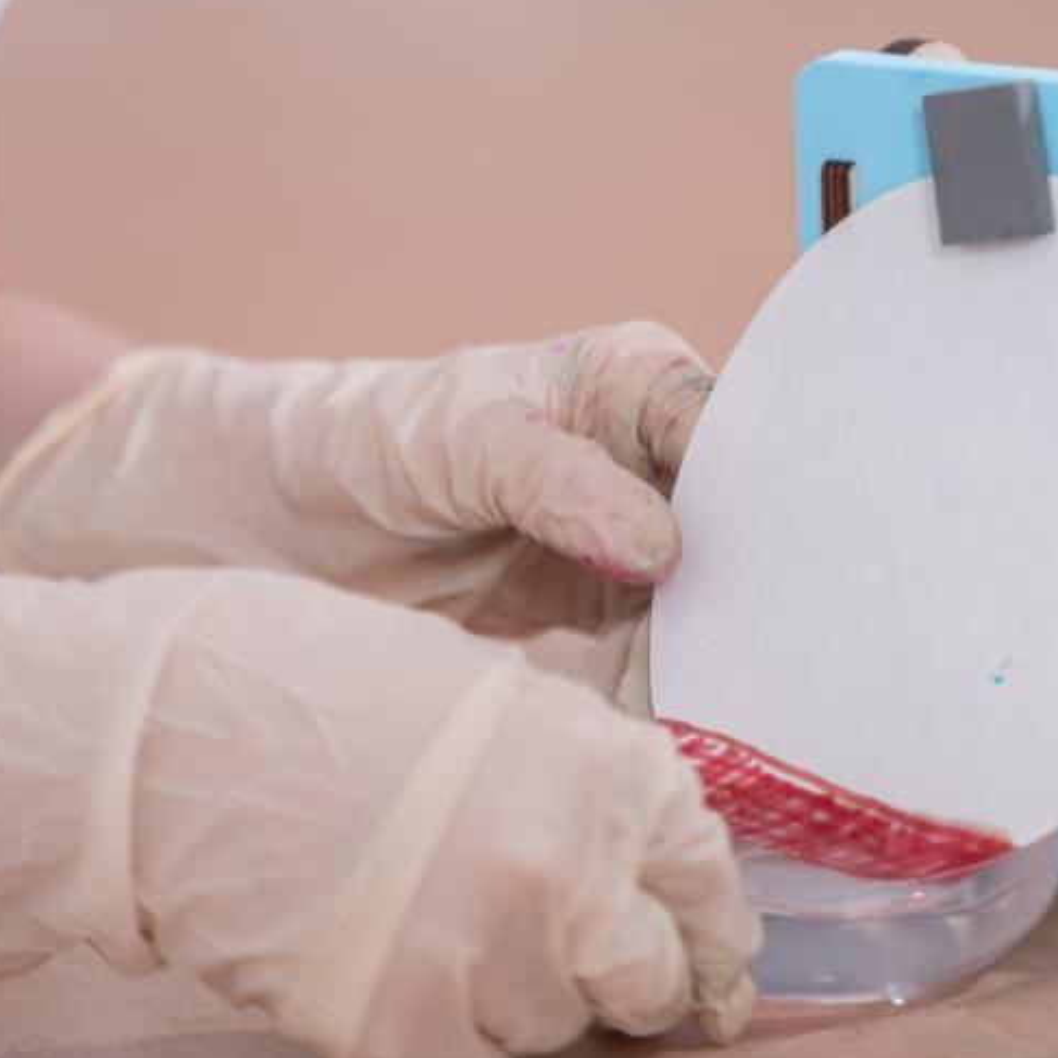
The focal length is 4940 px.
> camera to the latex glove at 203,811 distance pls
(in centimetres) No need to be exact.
75 cm.
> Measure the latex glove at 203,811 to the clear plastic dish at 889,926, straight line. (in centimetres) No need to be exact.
12 cm.
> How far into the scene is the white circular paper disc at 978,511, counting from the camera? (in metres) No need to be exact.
0.79 m.
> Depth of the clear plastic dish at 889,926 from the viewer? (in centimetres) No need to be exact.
79 cm.
